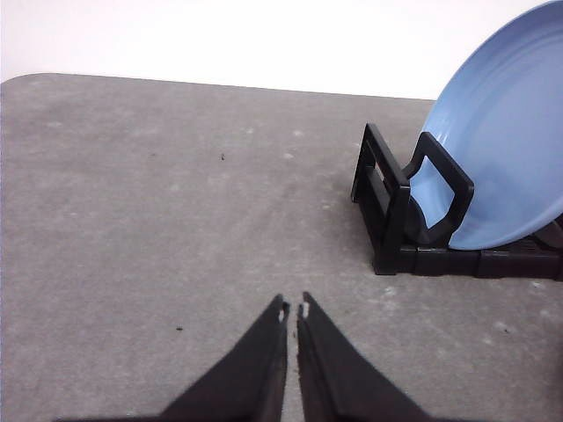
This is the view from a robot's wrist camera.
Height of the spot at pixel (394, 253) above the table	2.0 cm
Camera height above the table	20.7 cm
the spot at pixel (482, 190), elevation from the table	5.1 cm
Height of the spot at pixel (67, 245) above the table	0.0 cm
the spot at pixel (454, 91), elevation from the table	10.4 cm
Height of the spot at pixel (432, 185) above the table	3.4 cm
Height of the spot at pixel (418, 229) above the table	2.6 cm
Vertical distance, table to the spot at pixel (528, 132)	10.4 cm
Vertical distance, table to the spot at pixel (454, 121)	7.9 cm
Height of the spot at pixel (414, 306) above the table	0.0 cm
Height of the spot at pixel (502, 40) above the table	15.8 cm
